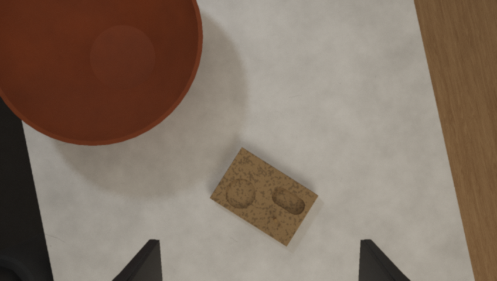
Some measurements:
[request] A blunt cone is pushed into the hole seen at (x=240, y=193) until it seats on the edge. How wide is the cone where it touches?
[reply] 36mm.
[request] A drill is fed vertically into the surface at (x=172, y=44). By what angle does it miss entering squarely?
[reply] 40°.
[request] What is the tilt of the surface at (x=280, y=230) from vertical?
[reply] 90°.
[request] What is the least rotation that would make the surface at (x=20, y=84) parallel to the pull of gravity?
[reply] 37°.
